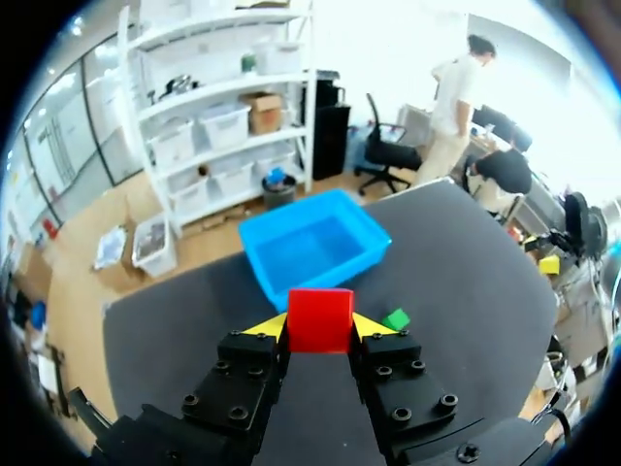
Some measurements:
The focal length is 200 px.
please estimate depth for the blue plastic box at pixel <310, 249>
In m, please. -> 0.414m.
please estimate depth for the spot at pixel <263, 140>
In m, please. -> 1.195m.
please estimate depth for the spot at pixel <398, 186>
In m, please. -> 1.928m.
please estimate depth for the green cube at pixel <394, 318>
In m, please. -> 0.296m.
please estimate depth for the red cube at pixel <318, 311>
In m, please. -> 0.102m.
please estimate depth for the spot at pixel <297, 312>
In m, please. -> 0.102m.
